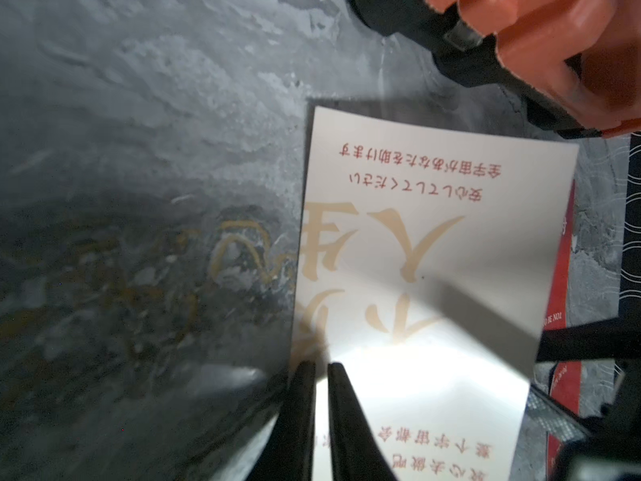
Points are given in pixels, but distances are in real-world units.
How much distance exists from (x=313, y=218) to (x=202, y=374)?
0.055 m

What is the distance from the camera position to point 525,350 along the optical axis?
0.099m

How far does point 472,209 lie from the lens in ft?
0.313

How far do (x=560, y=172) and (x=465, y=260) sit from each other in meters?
0.043

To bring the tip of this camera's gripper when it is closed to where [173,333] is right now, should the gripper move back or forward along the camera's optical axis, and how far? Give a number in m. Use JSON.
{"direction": "back", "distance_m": 0.025}

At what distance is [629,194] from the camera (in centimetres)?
46.0

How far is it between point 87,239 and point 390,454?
0.117 meters

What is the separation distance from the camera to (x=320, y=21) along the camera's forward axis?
0.089 meters

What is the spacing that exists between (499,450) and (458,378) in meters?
0.031

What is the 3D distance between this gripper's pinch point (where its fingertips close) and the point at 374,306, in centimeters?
3.0

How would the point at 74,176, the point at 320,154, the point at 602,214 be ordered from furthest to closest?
1. the point at 602,214
2. the point at 320,154
3. the point at 74,176

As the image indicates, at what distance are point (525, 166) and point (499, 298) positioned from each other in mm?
45

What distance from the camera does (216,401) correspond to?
8.1 centimetres

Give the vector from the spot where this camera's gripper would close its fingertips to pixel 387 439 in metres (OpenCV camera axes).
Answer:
(0.024, 0.023, 0.006)

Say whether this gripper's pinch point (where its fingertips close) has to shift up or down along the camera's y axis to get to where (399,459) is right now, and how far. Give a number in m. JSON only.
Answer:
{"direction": "down", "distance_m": 0.031}

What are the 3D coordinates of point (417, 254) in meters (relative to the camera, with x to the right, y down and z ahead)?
(0.035, 0.005, 0.097)

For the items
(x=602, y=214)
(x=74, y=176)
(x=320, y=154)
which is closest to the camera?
(x=74, y=176)

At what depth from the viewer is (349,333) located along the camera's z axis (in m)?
0.098

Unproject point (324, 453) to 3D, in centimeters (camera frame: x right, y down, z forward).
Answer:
(0.2, 7.1, 9.9)

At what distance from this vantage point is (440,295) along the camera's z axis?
3.87 inches

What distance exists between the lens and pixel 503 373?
0.330 feet

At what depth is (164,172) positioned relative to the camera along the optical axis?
6.8 cm

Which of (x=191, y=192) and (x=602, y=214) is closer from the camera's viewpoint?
(x=191, y=192)

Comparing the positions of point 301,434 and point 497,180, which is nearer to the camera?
point 301,434

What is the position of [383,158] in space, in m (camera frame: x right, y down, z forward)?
(0.022, -0.027, 0.093)
